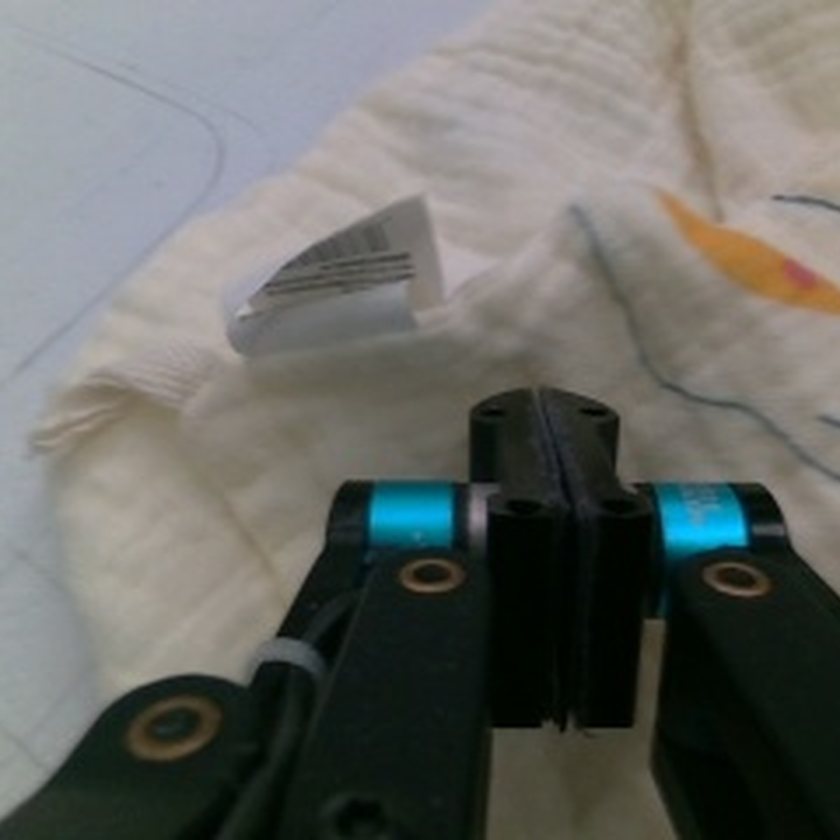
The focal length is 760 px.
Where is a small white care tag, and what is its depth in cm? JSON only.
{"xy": [344, 292], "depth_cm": 11.9}
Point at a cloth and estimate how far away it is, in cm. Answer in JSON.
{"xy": [764, 194], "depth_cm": 13.9}
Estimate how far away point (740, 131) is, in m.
0.157
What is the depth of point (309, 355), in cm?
12.0
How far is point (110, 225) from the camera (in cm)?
17.1
